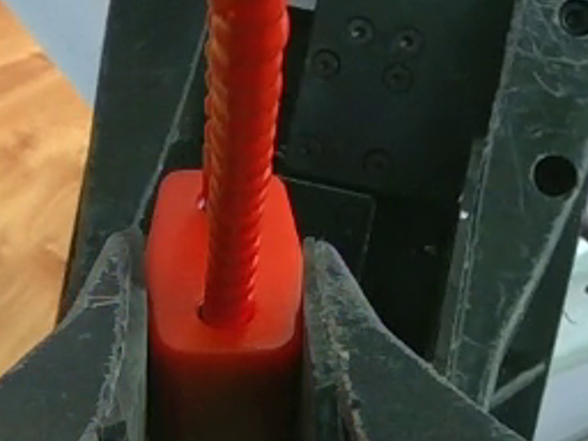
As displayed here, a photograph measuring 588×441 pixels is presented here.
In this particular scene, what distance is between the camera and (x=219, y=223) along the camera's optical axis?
103 millimetres

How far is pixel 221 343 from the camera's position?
0.363 ft

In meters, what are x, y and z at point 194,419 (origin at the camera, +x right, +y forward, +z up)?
(-0.012, 0.115, -0.022)

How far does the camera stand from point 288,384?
0.114 meters

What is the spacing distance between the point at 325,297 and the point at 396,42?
0.318ft

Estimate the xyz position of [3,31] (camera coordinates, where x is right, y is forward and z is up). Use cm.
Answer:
(-23.4, 77.7, 15.2)

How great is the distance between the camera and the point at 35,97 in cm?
76.5

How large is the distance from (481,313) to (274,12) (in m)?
0.090

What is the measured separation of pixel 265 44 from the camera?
0.087m

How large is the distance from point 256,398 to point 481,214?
0.235 feet

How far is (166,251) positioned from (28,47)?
71.6 cm

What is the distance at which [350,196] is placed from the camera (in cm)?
20.6

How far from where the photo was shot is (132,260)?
12.8 centimetres

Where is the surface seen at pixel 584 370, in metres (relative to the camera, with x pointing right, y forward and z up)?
(0.240, 0.852, -0.124)

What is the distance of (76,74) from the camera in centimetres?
88.3

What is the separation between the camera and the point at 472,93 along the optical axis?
0.661ft
